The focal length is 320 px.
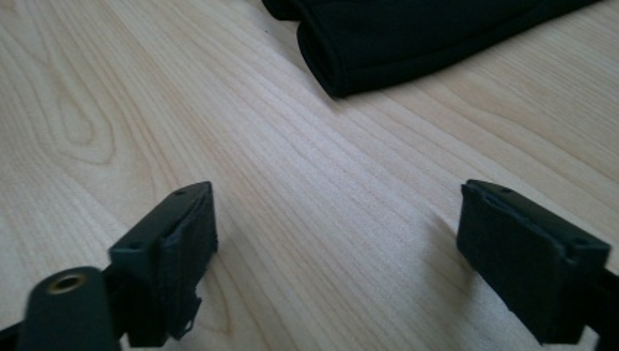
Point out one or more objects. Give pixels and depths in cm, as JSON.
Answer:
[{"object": "glove", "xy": [409, 35], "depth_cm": 13.0}]

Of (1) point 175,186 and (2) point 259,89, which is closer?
(1) point 175,186

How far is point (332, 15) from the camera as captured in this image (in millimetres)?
128

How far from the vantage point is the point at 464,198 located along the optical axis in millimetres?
84

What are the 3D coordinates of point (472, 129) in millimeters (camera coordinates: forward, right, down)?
(125, 64, -18)

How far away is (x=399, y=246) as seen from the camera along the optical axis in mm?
102

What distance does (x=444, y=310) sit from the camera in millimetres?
93

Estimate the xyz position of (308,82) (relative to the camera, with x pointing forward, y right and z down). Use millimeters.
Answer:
(136, 0, -40)

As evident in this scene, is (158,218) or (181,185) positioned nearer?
(158,218)

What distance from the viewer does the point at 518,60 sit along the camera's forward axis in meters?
0.143

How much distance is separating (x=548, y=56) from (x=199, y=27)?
16.4 centimetres

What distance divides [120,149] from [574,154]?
172mm

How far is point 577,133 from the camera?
0.406 feet

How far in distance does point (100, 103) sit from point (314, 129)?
0.090 metres

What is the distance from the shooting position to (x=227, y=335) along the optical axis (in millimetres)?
89

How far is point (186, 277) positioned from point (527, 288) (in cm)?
7.2

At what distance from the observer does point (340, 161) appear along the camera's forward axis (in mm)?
118

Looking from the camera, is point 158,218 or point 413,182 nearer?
point 158,218
